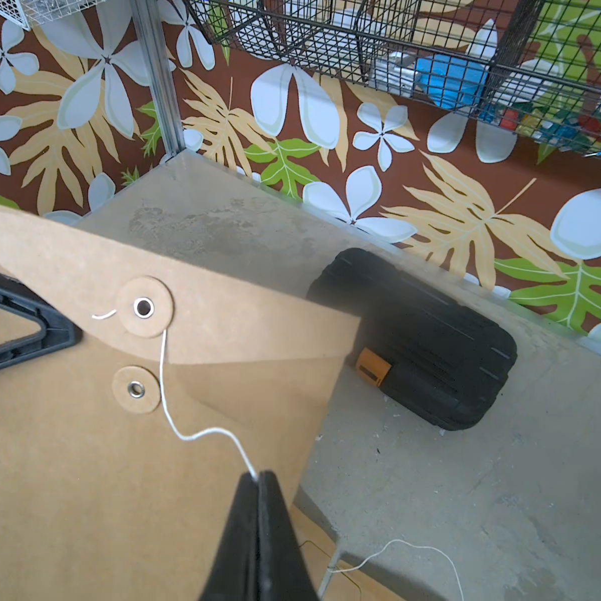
finger-to-black case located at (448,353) gap	39 centimetres
